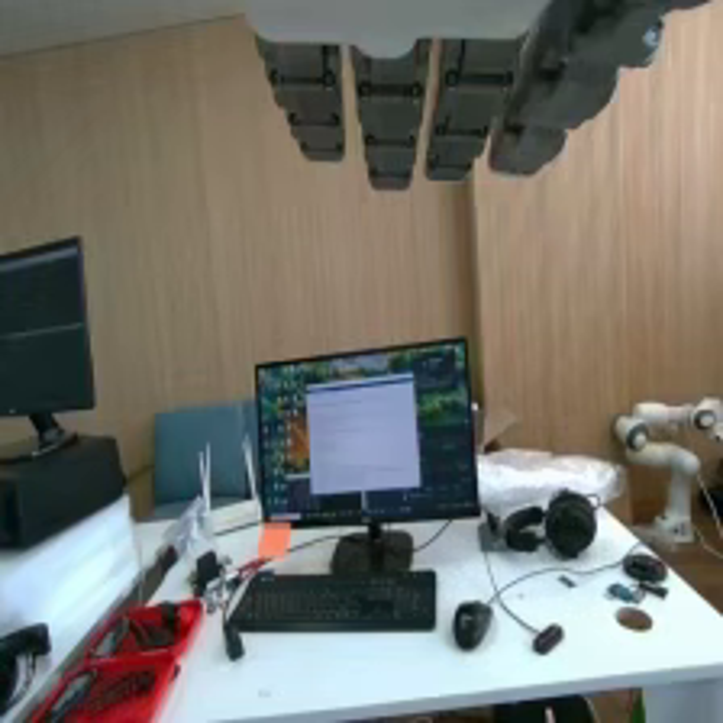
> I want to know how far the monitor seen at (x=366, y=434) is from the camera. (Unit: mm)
1101 millimetres
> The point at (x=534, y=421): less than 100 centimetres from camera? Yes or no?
No
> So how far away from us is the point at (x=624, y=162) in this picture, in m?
2.483 metres
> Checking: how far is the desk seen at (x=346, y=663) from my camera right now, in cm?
81.8 centimetres
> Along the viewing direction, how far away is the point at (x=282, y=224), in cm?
264.3 centimetres
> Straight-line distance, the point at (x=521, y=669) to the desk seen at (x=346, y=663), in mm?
309 millimetres
